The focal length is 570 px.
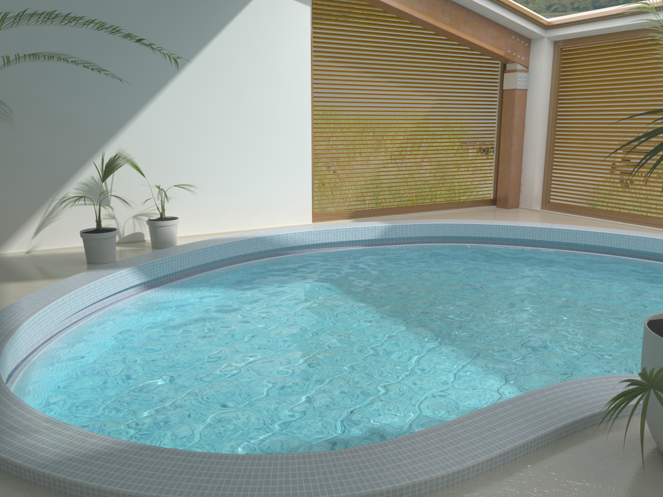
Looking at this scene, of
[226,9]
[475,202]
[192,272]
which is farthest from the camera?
[475,202]

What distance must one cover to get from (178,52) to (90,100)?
1.31 m

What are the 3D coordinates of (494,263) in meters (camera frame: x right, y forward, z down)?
(2.20, 7.74, 0.21)

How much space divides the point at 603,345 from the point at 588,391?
1767mm

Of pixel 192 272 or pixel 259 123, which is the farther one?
pixel 259 123

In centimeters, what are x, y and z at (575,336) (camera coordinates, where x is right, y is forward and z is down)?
(217, 510, 78)

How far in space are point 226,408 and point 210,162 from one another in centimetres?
500

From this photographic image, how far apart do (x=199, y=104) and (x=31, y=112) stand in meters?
2.09

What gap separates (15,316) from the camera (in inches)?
181

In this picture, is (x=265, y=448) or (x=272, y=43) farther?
(x=272, y=43)

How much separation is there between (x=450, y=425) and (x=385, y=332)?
2261 millimetres

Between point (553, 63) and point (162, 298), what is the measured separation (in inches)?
315

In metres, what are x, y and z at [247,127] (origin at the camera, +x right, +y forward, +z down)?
(-1.22, 8.33, -1.75)

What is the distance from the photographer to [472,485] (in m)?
2.59

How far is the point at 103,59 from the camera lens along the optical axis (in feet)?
23.7

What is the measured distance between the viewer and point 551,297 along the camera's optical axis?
246 inches

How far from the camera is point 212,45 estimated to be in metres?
7.86

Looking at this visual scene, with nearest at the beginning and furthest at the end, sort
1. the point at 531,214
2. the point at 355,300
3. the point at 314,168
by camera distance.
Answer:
the point at 355,300
the point at 531,214
the point at 314,168

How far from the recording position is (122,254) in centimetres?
715

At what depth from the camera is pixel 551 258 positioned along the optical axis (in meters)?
8.03

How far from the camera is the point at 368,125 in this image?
636 inches

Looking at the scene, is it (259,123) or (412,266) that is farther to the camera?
(259,123)

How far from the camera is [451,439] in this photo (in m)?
2.82
